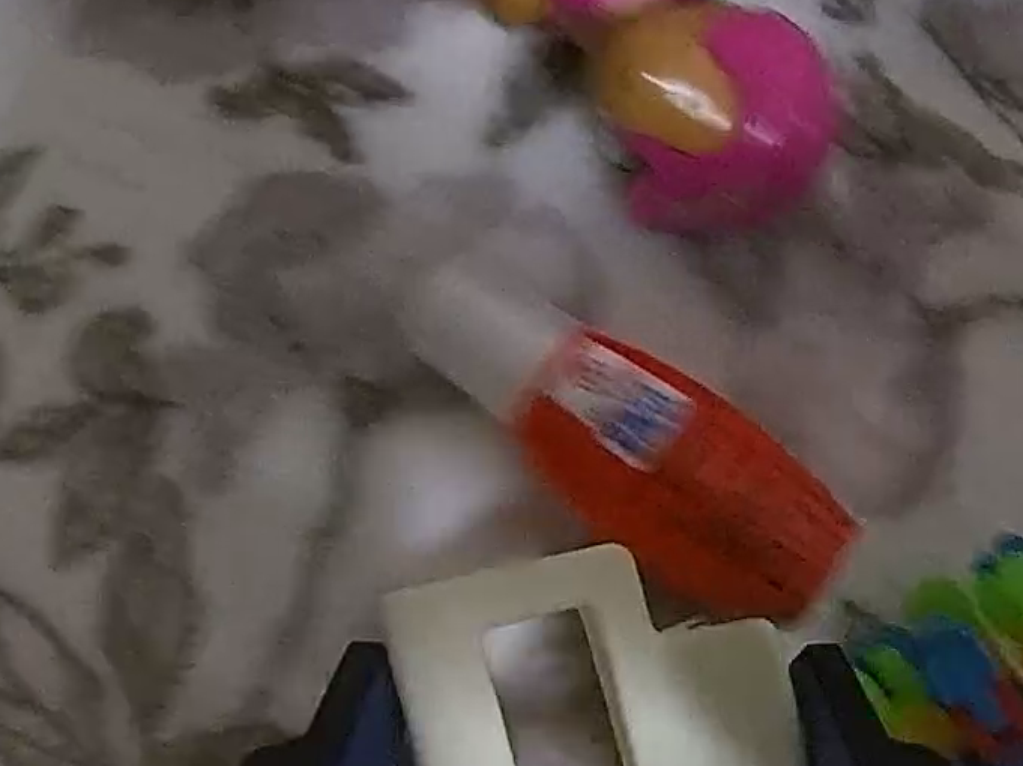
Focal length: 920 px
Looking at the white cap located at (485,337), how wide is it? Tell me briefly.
My estimate is 1.6 centimetres.
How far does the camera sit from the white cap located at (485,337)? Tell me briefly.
The depth is 13.4 centimetres.
